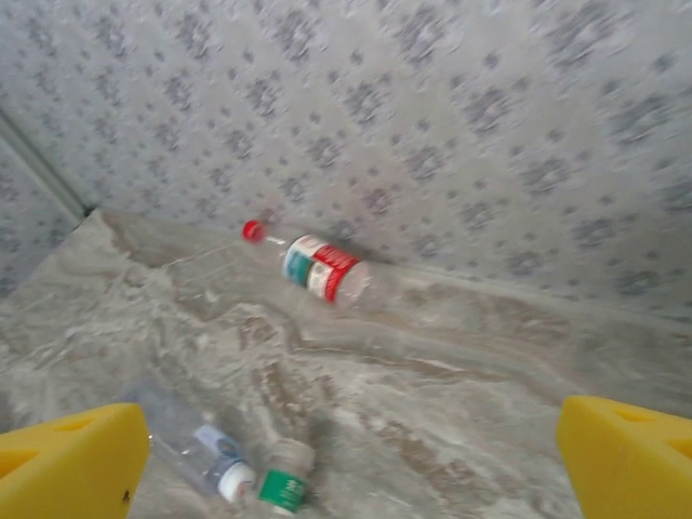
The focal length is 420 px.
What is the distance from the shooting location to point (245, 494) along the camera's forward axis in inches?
16.30

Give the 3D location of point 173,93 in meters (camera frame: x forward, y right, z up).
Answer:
(0.492, -0.204, 0.196)

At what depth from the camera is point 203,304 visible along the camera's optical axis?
1.899 feet

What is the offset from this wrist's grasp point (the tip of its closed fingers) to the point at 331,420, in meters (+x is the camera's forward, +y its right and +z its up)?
(0.356, -0.018, -0.135)

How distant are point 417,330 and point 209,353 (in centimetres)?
26.0

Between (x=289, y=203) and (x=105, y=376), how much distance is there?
0.32 metres

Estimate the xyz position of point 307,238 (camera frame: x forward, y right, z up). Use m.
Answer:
(0.546, -0.051, 0.028)

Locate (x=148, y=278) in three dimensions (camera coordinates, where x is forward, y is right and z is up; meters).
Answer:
(0.628, -0.297, -0.028)

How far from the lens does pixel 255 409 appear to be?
1.545 feet

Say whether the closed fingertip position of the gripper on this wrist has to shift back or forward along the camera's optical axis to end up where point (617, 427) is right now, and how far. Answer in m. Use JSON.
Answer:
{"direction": "back", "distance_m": 0.020}

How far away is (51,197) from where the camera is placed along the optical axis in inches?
29.46

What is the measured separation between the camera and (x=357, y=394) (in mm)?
463

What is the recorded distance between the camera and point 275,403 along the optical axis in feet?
1.54

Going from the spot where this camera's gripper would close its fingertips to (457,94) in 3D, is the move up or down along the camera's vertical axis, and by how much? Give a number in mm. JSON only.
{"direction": "up", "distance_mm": 180}

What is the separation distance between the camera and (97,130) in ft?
1.99

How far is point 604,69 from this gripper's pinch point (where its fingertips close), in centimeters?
33.8

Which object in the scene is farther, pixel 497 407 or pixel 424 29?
pixel 497 407

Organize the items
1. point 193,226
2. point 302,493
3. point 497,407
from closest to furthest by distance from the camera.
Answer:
1. point 302,493
2. point 497,407
3. point 193,226

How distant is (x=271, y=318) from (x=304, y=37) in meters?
0.33

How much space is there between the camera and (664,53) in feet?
0.95

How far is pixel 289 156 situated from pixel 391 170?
0.13 m

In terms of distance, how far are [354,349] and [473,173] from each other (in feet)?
0.78

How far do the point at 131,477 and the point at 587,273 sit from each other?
1.620 ft

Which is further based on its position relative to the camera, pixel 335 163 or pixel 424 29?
pixel 335 163

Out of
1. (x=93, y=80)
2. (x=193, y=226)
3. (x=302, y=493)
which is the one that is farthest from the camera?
(x=193, y=226)

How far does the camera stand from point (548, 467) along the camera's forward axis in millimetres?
388

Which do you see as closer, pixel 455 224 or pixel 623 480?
pixel 623 480
